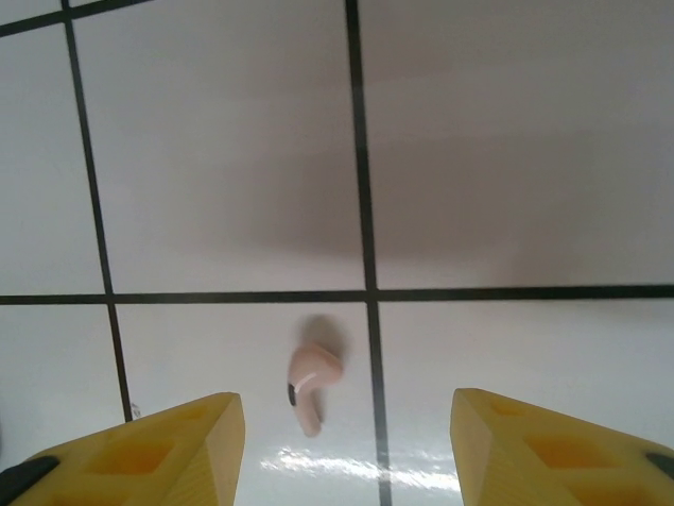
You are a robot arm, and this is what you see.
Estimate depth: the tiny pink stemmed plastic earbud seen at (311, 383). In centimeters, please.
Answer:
13.0cm from the camera.
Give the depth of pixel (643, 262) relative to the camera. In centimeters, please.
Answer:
Pixel (643, 262) sits about 10.8cm away.
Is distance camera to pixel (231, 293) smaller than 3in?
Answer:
no
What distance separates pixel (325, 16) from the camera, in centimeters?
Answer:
I'd say 12.1cm.
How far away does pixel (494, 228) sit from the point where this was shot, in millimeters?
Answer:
Approximately 116mm.
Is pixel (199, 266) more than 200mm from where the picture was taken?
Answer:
no
